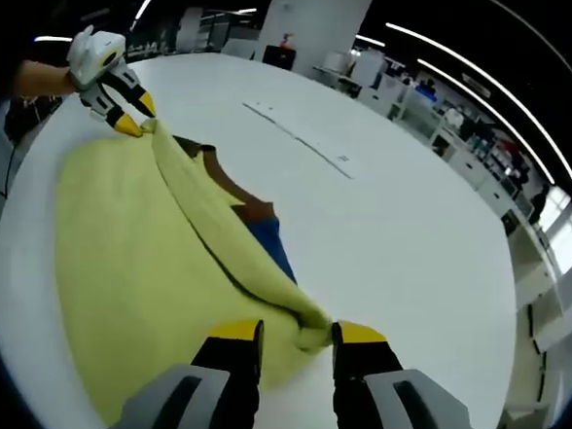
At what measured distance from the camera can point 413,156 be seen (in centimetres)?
48.0

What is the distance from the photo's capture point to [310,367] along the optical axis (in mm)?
113

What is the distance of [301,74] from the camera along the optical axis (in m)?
2.325

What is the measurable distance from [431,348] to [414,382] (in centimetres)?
15.1

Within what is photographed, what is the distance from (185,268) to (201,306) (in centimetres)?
3.3

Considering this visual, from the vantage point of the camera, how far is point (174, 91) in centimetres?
41.0

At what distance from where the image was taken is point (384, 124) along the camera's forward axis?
0.629 metres

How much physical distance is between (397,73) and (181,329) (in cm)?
520.8

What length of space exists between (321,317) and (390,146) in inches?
18.95

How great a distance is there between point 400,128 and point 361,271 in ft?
2.403

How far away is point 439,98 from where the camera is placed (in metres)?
3.969

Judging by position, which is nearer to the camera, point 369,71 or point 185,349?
point 185,349

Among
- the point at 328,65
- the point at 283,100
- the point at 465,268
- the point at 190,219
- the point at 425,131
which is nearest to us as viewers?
the point at 190,219

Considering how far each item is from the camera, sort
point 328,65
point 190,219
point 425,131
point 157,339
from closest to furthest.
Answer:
point 157,339, point 190,219, point 425,131, point 328,65

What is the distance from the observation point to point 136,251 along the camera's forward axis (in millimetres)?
131

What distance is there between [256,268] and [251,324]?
0.051 metres

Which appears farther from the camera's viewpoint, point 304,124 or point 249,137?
point 304,124

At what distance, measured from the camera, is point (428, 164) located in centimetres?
47.9

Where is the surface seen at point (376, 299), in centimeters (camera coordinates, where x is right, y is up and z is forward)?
(8.2, -7.6, 16.2)

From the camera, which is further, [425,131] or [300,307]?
[425,131]

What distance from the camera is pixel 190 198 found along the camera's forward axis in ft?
0.573

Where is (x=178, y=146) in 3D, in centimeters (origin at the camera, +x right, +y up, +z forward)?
(-12.9, 8.3, 21.5)

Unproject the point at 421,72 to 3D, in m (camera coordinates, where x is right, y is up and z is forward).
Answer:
(3.767, 4.150, 3.889)
